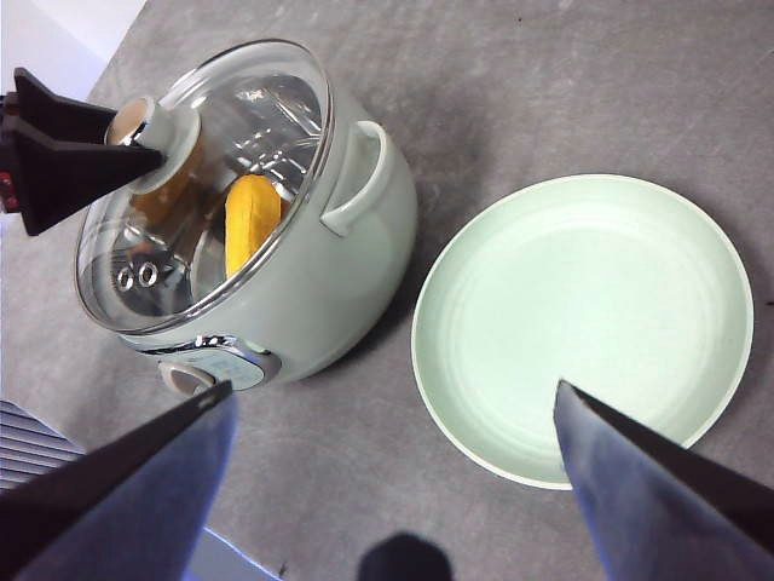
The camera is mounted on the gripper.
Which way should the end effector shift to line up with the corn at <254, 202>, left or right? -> Left
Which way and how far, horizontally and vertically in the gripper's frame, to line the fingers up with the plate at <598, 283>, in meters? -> 0.128m right / 0.050m down
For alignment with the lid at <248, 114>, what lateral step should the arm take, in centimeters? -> 12.0cm left
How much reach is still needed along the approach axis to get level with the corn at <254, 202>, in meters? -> About 0.316m
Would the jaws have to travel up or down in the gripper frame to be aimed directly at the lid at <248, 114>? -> Up
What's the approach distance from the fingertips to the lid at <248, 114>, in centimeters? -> About 35.3cm
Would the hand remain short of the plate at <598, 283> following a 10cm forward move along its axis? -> Yep
